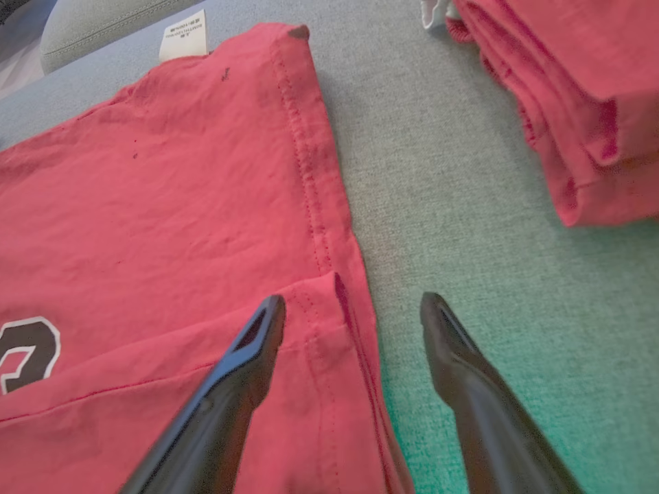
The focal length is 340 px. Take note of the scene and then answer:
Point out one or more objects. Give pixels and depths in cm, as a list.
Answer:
- red cloth (147, 205): 16.7 cm

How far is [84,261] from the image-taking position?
0.164 m

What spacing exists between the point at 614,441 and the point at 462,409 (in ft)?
0.190

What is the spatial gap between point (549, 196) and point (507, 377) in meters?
0.066

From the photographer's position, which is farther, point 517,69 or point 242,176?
point 242,176

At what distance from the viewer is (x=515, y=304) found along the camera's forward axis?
107 millimetres

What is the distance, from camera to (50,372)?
0.143 m

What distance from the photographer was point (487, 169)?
0.130m

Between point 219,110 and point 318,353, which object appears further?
point 219,110

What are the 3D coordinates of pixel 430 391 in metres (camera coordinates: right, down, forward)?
(0.032, 0.047, 0.104)

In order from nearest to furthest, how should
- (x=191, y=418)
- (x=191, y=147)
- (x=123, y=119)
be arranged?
1. (x=191, y=418)
2. (x=191, y=147)
3. (x=123, y=119)

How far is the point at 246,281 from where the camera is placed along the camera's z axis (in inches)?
5.22

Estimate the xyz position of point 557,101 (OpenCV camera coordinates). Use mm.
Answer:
(65, -42, 96)

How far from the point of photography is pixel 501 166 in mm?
129

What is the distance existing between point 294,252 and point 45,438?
120mm

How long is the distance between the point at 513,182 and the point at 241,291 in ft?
0.362

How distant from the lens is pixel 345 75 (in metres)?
0.176

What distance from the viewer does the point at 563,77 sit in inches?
3.71
